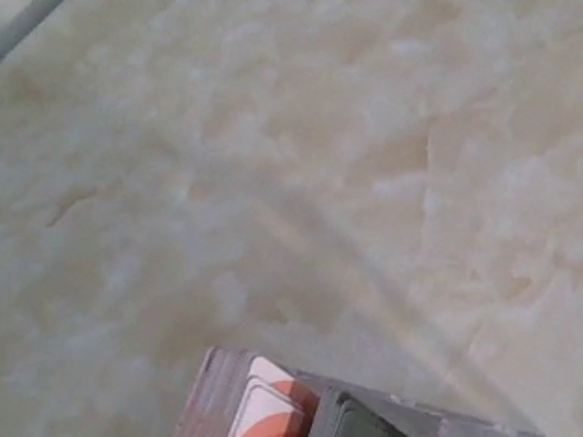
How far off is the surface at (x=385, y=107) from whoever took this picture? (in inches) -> 14.2 in
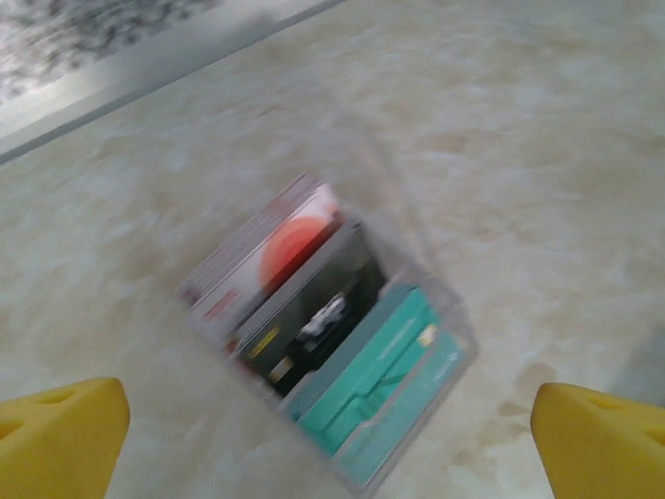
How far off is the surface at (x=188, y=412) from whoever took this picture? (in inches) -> 9.5 in
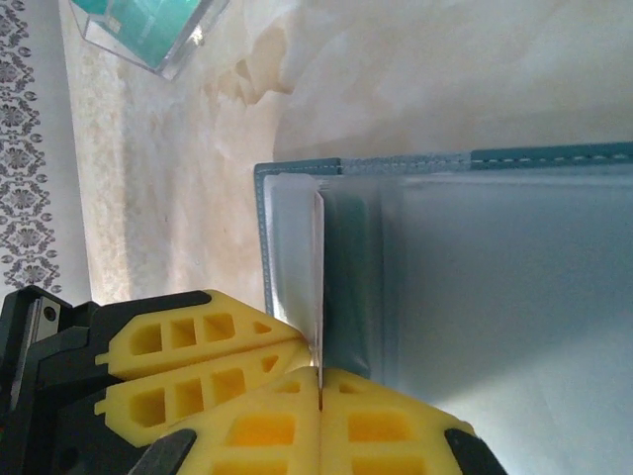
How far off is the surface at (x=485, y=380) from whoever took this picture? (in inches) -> 3.5 in
